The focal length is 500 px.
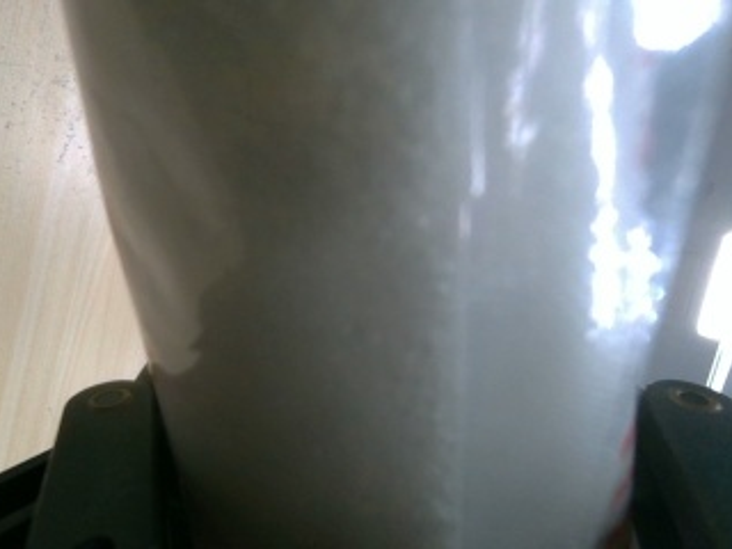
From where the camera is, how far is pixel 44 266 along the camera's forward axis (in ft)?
0.730

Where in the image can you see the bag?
[387, 284]

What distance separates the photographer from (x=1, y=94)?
0.569 ft

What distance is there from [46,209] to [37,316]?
2.13 inches

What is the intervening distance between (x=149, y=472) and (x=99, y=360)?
276 mm

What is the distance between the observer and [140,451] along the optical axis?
60 millimetres

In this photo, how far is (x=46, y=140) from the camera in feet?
0.664

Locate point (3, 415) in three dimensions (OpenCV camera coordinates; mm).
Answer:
(-172, 67, 220)

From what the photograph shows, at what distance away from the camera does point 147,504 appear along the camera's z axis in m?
0.052

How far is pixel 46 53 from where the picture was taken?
189mm

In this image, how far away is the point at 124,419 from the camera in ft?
0.216

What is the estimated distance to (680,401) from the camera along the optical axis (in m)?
0.073

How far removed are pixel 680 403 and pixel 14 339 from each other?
25.1cm

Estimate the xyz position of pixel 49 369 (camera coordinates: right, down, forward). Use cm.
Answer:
(-16.7, 5.0, 24.7)
